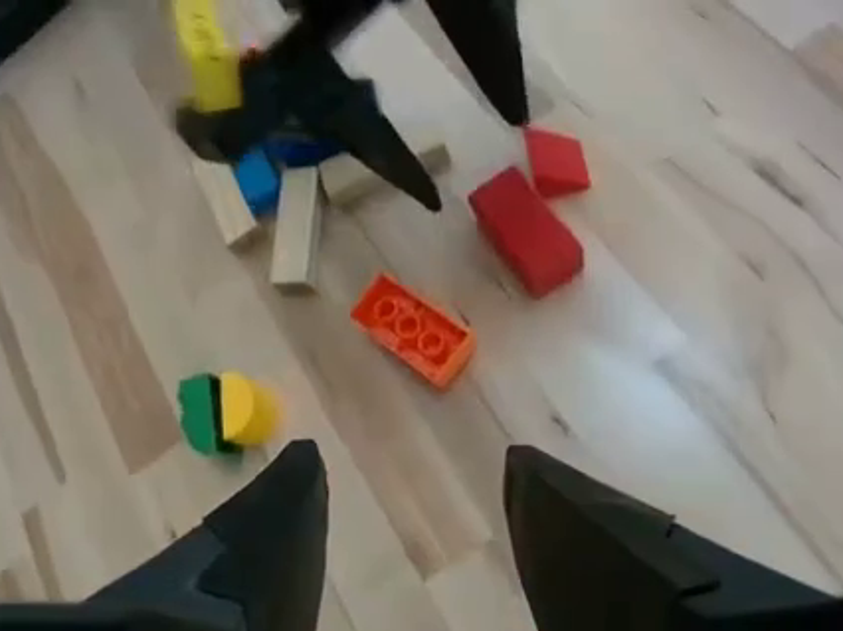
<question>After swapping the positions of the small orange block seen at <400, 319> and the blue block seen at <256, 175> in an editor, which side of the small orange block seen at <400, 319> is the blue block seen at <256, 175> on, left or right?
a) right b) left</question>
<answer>a)</answer>
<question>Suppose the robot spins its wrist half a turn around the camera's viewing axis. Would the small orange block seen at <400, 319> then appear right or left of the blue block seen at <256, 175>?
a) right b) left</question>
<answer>b)</answer>
